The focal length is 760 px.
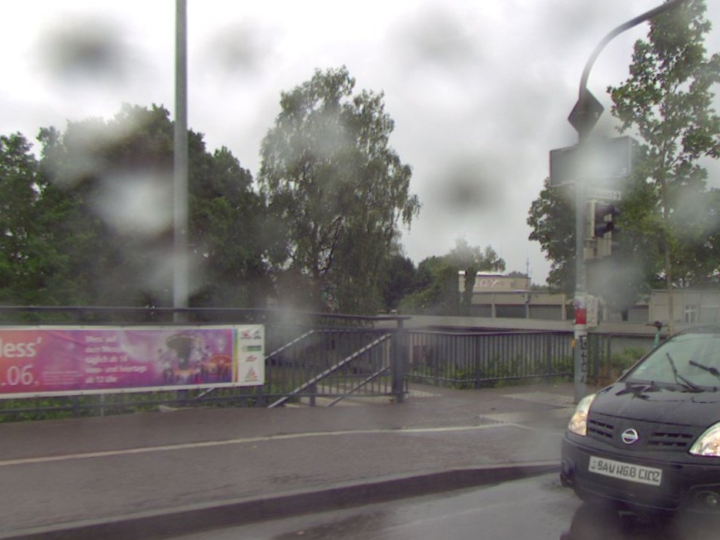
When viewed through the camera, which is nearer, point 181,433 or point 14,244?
point 181,433

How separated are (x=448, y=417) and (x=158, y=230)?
2803cm

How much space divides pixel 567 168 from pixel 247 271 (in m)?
38.2

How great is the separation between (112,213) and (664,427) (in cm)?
3354

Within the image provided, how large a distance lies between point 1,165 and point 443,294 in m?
51.4

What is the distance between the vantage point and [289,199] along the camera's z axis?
43.2 m

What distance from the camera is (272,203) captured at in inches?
1826

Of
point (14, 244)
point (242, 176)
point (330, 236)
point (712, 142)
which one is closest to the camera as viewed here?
point (712, 142)

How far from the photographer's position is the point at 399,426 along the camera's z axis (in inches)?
362

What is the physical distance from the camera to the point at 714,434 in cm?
526

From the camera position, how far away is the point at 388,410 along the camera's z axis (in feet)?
35.3

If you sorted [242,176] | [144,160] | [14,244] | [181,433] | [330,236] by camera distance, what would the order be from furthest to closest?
[242,176] → [330,236] → [144,160] → [14,244] → [181,433]

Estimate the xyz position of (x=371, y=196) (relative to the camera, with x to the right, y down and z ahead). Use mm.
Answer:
(644, -4009, 43901)

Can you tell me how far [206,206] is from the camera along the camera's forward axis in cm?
3710

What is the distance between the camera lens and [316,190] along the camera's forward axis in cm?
4276

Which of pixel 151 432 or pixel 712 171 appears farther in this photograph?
pixel 712 171

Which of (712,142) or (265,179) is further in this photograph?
(265,179)

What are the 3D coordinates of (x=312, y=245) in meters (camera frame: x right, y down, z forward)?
(-2.56, -1.22, 40.81)

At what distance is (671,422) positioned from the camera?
5320 mm

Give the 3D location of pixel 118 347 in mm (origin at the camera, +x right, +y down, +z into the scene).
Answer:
(-2979, 910, 9288)

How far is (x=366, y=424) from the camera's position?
29.4 feet

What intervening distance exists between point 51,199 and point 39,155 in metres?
4.78

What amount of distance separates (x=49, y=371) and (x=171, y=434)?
187cm
